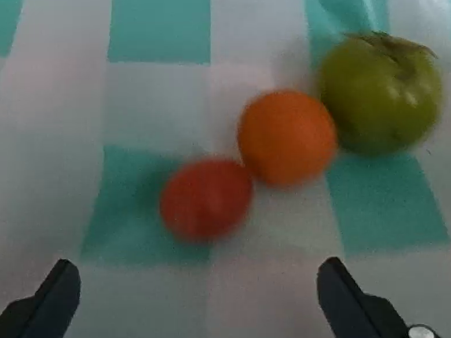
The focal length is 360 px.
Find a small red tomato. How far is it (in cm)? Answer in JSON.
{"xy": [206, 199], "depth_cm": 13.7}
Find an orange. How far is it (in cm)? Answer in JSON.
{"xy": [286, 133], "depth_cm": 14.3}
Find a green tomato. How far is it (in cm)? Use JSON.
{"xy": [380, 84], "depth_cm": 13.5}
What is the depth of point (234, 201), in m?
0.140
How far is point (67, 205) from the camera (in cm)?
13.8
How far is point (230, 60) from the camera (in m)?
0.190
